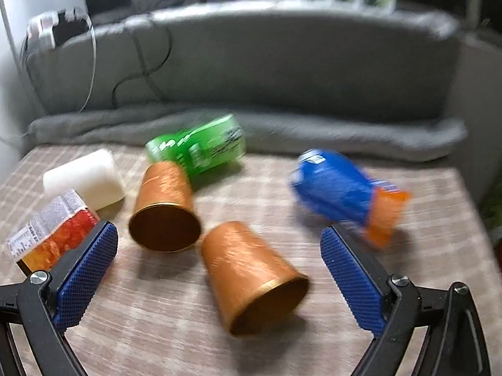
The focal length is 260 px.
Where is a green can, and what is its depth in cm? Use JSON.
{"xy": [199, 149], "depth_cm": 31.4}
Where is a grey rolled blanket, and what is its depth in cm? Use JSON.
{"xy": [256, 132], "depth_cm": 35.5}
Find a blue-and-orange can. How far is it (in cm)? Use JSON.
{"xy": [350, 198], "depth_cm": 21.3}
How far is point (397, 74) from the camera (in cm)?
29.5
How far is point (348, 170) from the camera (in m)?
0.230
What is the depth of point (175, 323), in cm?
18.9
